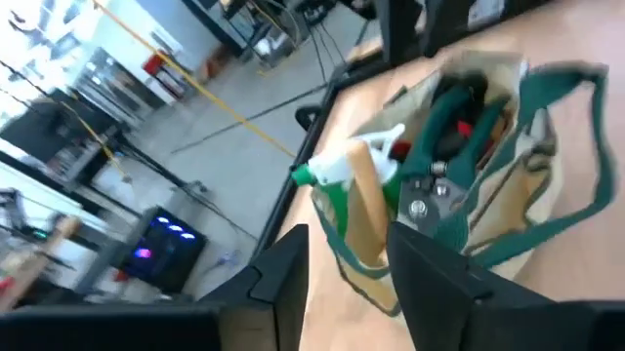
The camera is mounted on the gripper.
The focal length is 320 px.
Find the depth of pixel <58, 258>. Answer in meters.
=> 2.09 metres
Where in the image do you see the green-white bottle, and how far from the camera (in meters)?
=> <333, 163>, 0.25 metres
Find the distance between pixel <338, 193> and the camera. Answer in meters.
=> 0.25 metres
